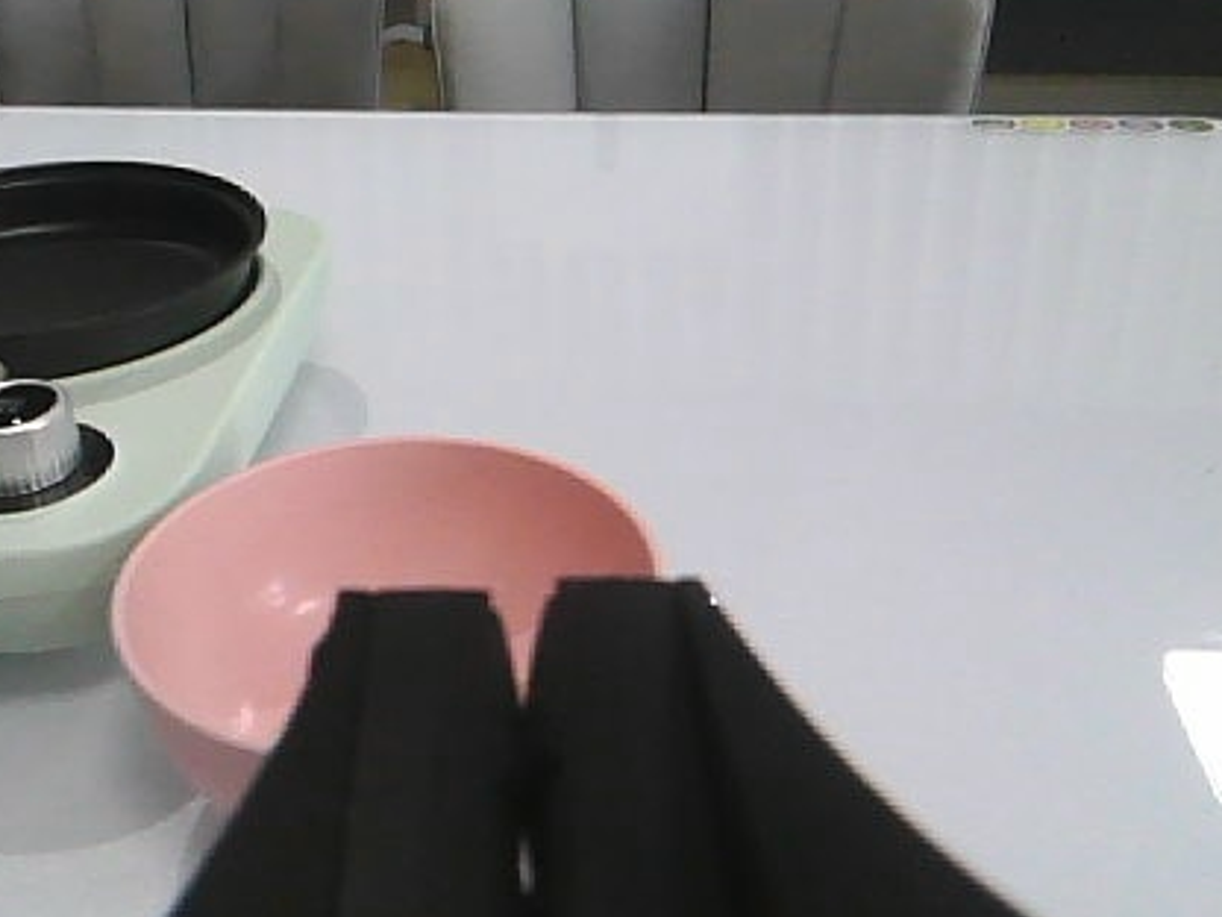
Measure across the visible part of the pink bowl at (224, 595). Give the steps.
True size ≈ 12.9 cm
Opposite edges: (139, 683), (588, 479)
Size in pixels = √((588 - 139)² + (683 - 479)²) = 493 px
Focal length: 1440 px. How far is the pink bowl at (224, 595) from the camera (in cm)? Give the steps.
Depth = focal length · true size / size in pixels = 1440 · 12.9 / 493 = 37.7 cm
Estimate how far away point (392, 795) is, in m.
0.09
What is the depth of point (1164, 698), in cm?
39.3
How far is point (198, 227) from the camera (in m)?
0.56
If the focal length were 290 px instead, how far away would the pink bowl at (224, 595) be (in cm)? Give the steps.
Depth = focal length · true size / size in pixels = 290 · 12.9 / 493 = 7.6 cm
